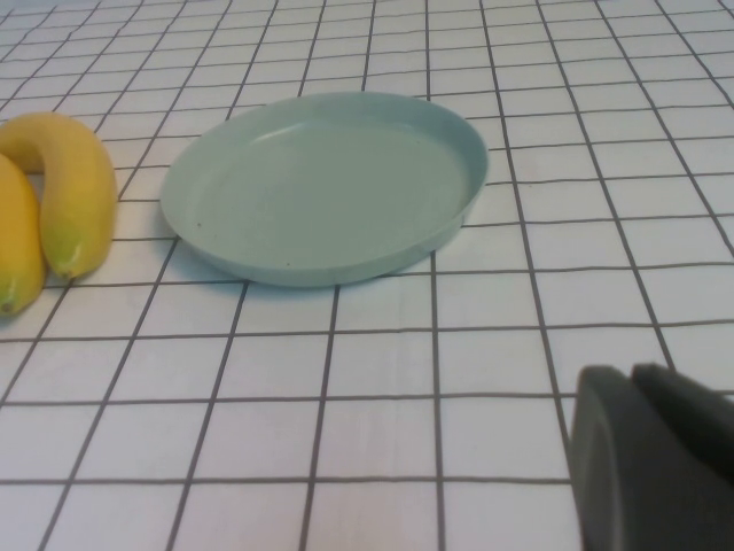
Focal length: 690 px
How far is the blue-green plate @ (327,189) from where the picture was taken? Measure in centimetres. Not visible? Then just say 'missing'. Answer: 41.6 centimetres.
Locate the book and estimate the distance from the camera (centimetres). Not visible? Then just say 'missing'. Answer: missing
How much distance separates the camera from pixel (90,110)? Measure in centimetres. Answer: 54.0 centimetres.
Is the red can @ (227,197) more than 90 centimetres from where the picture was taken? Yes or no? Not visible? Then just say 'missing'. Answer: missing
